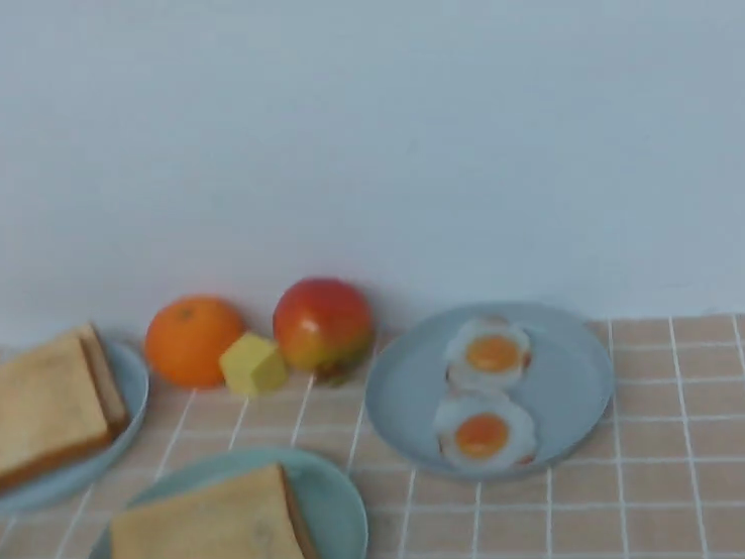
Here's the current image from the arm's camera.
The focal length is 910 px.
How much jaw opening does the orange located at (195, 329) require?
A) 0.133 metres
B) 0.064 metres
B
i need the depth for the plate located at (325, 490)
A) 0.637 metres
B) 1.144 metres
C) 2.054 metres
A
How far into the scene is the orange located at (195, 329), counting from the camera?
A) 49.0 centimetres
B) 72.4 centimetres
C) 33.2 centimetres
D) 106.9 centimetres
B
